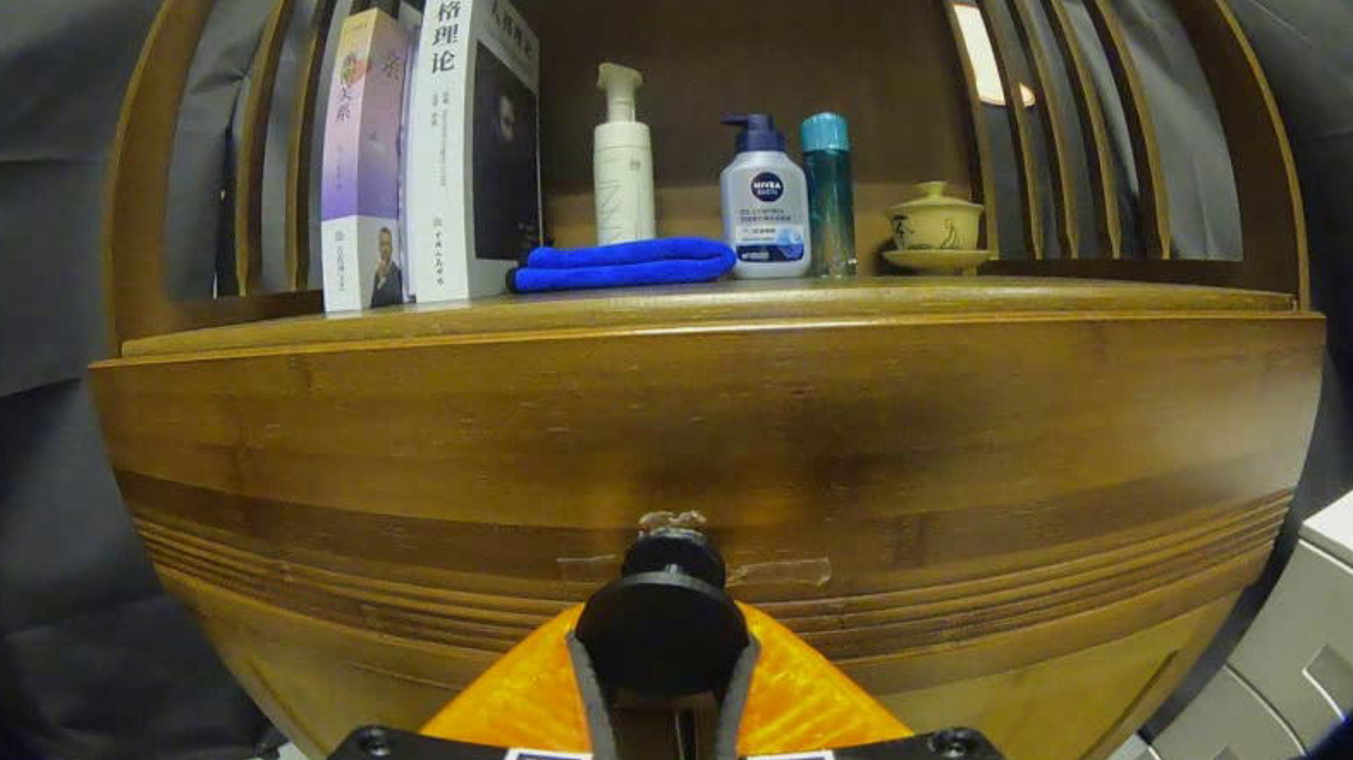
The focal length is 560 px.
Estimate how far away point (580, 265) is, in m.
0.329
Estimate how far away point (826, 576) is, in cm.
15.4
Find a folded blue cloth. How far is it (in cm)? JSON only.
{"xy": [621, 263], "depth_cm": 33.1}
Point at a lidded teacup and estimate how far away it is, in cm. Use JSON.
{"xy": [936, 224], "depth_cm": 37.9}
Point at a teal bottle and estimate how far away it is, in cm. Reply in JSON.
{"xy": [829, 190], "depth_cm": 37.8}
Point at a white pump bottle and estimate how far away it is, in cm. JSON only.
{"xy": [621, 162], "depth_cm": 36.7}
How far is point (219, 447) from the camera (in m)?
0.166
